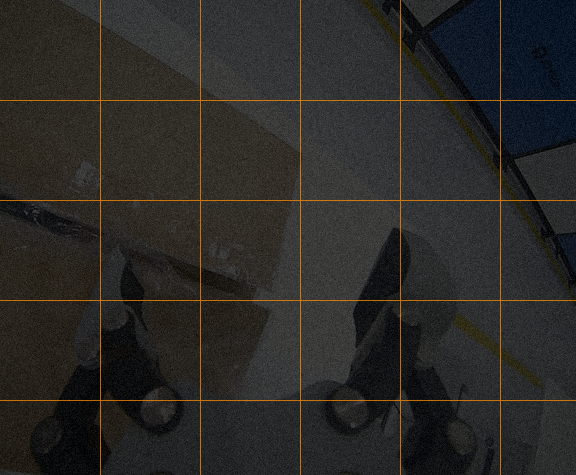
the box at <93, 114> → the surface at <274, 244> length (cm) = 14
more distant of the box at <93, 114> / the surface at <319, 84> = surface at <319, 84>
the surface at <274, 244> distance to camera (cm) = 18
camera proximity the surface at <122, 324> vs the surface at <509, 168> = surface at <122, 324>
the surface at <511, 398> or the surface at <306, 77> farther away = surface at <511, 398>
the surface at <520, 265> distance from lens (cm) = 264
